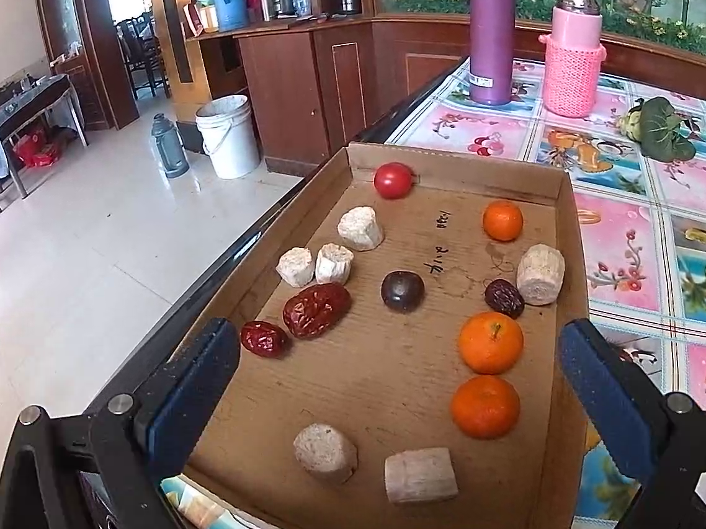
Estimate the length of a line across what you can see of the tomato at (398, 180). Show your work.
True size ≈ 3.4 cm
Edges: (373, 180), (412, 180)
Size in the image = 412 - 373 = 39 px
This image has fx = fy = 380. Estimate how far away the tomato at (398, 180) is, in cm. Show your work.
Distance = focal length × true size / size in the image = 380 × 3.4 / 39 = 33.1 cm
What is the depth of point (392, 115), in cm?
48.3
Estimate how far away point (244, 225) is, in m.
1.55
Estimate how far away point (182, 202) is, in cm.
173.2
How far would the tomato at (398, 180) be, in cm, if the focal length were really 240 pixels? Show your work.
Distance = focal length × true size / size in the image = 240 × 3.4 / 39 = 20.9 cm
